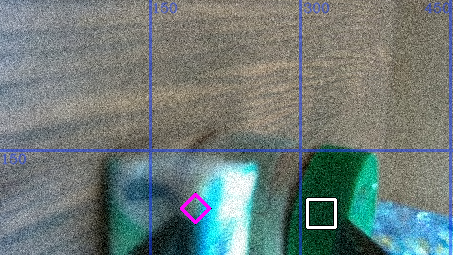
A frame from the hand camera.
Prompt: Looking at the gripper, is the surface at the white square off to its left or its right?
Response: Right.

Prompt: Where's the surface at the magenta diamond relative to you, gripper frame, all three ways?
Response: Left: 0.019m / up: 0.010m / back: 0.001m.

